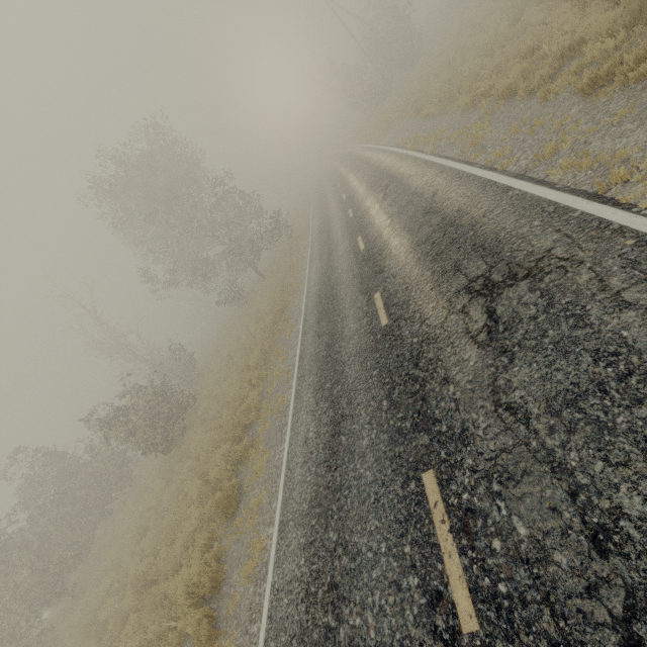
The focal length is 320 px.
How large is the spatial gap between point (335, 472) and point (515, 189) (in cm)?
626

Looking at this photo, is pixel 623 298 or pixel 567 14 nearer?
pixel 623 298

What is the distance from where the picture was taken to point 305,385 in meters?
8.76

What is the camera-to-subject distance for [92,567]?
1659cm

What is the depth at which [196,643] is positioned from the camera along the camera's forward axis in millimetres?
6129

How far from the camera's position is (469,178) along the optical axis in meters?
8.06

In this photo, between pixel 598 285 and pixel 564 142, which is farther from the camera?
pixel 564 142

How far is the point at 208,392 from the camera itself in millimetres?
19781

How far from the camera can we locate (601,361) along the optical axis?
324cm

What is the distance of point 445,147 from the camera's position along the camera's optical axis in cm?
1130

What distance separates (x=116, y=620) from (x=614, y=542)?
43.6 feet

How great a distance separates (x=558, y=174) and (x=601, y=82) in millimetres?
2383

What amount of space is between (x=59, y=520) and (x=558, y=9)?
3064 cm

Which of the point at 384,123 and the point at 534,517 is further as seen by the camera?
the point at 384,123

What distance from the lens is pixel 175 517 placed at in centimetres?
1113

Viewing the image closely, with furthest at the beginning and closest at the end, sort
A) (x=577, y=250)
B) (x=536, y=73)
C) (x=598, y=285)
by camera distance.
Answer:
(x=536, y=73) → (x=577, y=250) → (x=598, y=285)

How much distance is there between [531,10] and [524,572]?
1673cm

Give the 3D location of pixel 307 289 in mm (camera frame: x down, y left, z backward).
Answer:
(-1544, 714, -14750)

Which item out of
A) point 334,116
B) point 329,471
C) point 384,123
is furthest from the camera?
point 334,116

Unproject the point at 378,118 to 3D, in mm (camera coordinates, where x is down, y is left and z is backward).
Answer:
(-17175, -4622, -27141)

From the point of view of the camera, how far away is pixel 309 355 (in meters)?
9.78

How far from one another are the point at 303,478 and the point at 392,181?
39.0 feet
